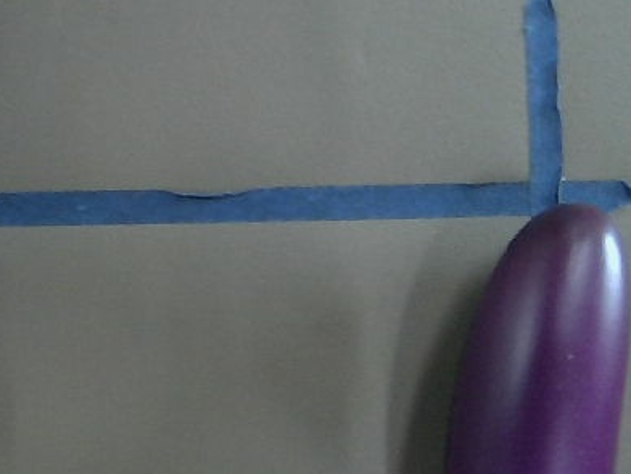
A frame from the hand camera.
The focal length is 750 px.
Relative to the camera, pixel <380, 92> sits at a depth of 22 centimetres.
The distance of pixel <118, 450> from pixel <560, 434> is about 12 centimetres.
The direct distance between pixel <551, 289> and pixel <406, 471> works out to 7 centimetres.
